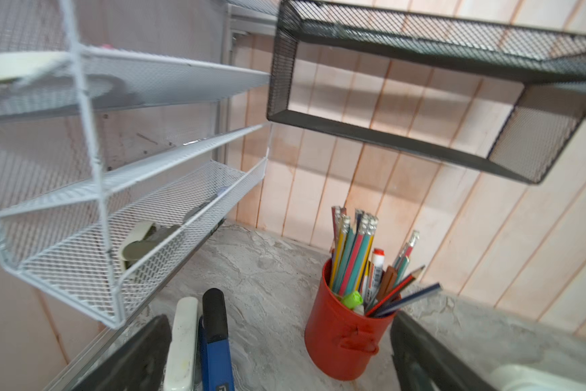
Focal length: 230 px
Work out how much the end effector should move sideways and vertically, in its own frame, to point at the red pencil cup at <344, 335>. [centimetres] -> Right by 7.0 centimetres; down by 15.1 centimetres.
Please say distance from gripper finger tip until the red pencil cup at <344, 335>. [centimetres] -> 19.0 centimetres.
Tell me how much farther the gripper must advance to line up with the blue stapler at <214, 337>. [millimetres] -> 95 millimetres.
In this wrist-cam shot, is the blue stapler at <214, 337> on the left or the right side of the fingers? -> Left.
